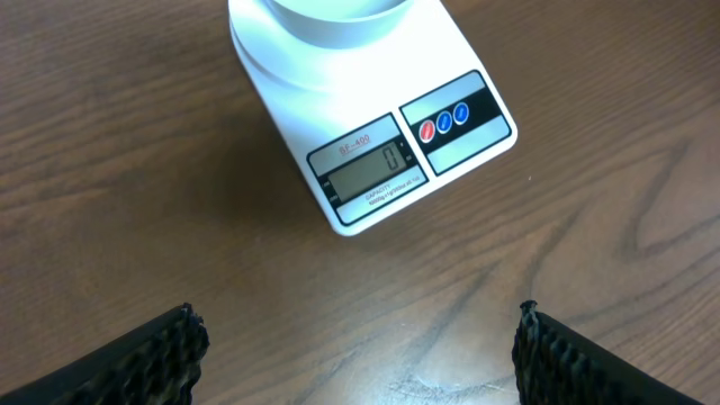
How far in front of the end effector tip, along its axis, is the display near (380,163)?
Around 0.165 metres.
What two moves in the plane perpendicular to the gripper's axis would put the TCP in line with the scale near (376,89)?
Right 0.010 metres, up 0.031 metres.
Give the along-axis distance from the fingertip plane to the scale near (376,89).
Around 0.192 metres.
